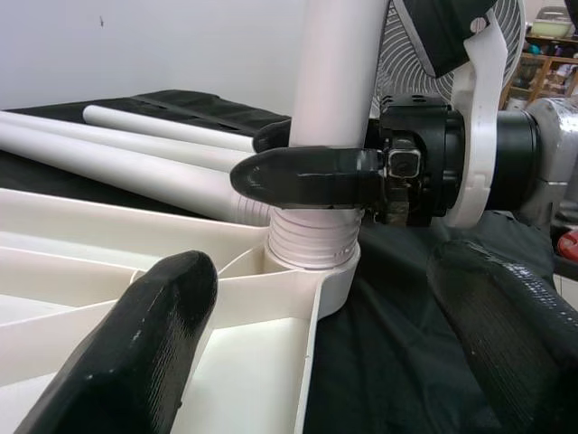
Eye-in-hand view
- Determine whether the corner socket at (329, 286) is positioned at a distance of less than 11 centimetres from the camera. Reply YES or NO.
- NO.
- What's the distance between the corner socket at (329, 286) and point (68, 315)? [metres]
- Approximately 0.120 metres.
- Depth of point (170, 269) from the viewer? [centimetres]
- Approximately 8.1 centimetres.
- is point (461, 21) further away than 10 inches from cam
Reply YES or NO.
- NO.
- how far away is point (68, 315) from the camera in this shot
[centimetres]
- Approximately 14.8 centimetres.
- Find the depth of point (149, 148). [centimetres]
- Approximately 33.4 centimetres.
